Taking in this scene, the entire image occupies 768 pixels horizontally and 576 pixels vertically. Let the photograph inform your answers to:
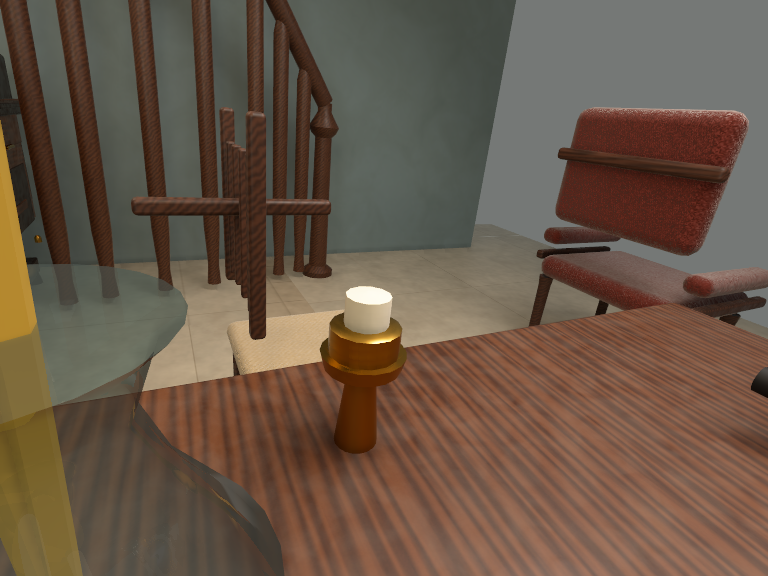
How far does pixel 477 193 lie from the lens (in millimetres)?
4470

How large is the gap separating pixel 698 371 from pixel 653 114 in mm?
1416

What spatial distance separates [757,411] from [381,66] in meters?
3.534

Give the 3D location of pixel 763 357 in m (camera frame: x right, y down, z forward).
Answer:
(0.862, 0.158, 0.954)

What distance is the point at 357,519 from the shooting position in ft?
1.512

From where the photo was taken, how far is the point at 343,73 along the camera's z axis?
11.177 feet

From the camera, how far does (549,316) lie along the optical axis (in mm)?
3089

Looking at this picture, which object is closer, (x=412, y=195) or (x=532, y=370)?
(x=532, y=370)

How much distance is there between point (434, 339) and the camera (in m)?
2.568

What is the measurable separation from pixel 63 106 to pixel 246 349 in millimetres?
2624

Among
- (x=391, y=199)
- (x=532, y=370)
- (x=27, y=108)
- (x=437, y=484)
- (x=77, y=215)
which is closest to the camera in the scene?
(x=437, y=484)

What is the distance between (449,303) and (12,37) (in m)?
2.780

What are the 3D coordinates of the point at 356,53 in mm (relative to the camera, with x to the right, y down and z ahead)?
(-222, -1894, 3395)

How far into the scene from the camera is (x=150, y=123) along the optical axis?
91.76 inches

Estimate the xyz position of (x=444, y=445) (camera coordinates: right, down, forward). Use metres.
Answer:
(0.084, 0.218, 0.583)

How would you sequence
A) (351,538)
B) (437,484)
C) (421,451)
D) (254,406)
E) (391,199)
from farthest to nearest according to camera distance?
(391,199) → (254,406) → (421,451) → (437,484) → (351,538)

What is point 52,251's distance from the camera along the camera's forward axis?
7.439 ft

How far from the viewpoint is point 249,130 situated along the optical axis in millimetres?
783

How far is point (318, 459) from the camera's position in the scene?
0.536m

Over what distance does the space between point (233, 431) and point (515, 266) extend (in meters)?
3.949

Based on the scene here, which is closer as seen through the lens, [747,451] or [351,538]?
[351,538]

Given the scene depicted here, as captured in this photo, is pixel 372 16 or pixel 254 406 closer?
pixel 254 406

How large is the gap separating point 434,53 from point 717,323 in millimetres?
3378
